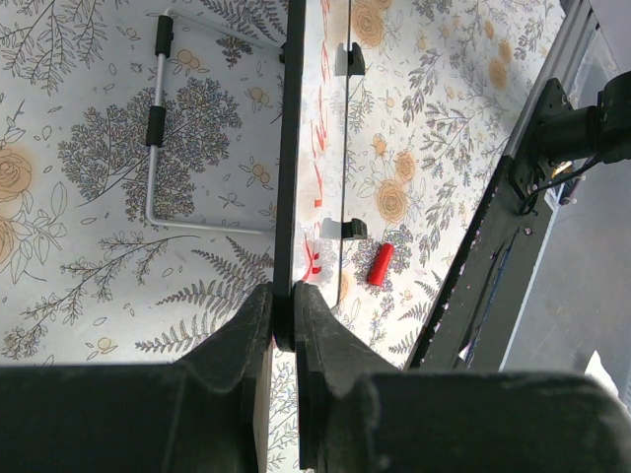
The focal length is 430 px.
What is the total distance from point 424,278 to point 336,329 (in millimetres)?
356

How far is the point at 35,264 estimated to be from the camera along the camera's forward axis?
237 millimetres

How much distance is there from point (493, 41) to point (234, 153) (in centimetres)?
40.5

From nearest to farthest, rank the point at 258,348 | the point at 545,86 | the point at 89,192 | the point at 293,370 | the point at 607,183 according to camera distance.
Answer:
the point at 258,348
the point at 89,192
the point at 293,370
the point at 545,86
the point at 607,183

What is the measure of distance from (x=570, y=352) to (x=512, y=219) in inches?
8.95

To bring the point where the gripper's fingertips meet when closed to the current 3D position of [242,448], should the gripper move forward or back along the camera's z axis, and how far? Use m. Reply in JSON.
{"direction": "back", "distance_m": 0.090}

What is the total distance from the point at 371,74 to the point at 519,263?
304 mm

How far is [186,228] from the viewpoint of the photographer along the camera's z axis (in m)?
0.29

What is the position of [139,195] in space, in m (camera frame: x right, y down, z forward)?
(-0.117, -0.027, 0.275)

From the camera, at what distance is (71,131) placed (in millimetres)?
253

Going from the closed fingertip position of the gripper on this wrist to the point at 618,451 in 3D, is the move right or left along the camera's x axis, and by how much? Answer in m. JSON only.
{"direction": "right", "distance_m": 0.032}

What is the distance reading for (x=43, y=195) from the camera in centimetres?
24.2

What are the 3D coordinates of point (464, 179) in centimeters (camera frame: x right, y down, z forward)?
(16.8, -6.4, 48.8)

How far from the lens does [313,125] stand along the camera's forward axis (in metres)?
0.16

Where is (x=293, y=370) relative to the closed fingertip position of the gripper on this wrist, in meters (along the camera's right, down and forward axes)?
(-0.008, 0.086, 0.188)

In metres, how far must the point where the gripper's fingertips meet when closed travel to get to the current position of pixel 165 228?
0.17

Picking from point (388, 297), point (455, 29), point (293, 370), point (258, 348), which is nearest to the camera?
point (258, 348)

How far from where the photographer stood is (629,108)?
0.47m

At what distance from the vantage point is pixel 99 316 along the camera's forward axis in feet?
0.84

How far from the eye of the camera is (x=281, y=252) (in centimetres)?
13.2

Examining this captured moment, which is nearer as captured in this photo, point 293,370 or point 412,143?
point 293,370

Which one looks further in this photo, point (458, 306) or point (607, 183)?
point (607, 183)

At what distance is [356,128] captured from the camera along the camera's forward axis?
39.4cm

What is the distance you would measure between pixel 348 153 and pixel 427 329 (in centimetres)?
19.6

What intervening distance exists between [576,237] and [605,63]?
333 mm

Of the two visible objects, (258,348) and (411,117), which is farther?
(411,117)

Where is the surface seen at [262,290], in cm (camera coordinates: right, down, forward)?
(-1.6, 1.6, 12.7)
